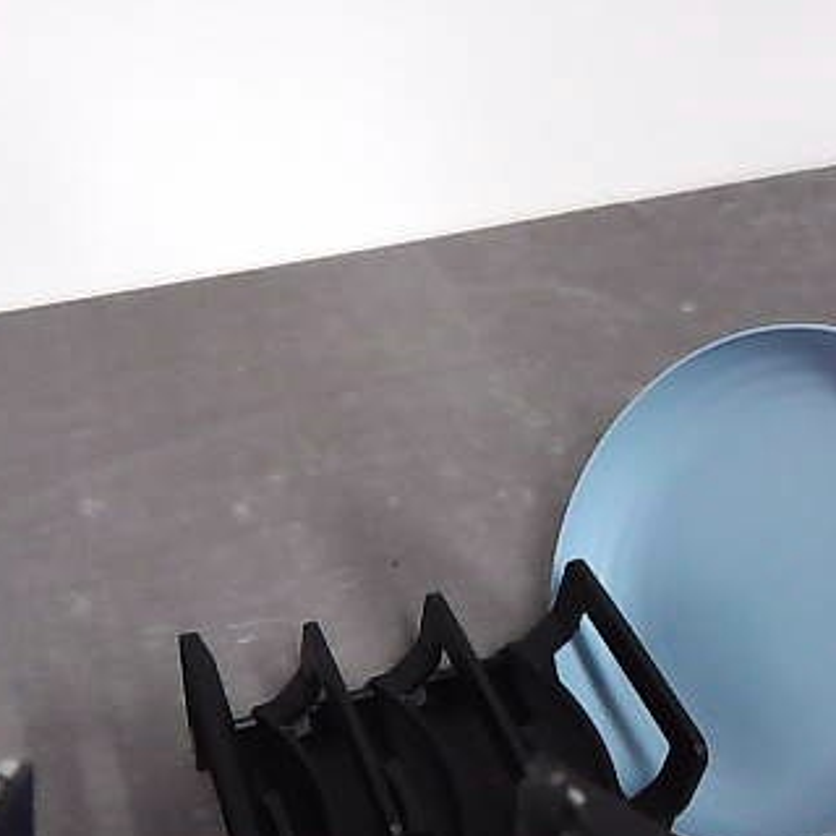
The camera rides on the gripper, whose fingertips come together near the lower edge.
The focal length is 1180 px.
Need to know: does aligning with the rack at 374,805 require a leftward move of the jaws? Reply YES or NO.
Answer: NO
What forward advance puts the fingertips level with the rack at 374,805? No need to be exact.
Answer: Around 26 cm forward.
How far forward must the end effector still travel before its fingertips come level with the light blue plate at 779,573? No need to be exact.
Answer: 33 cm ahead.
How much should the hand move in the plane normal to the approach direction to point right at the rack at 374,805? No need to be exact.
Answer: Shift 3 cm right and 16 cm down.
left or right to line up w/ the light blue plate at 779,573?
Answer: Easy: right.
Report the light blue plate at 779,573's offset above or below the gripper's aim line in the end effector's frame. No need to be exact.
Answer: Move the gripper 10 cm down.
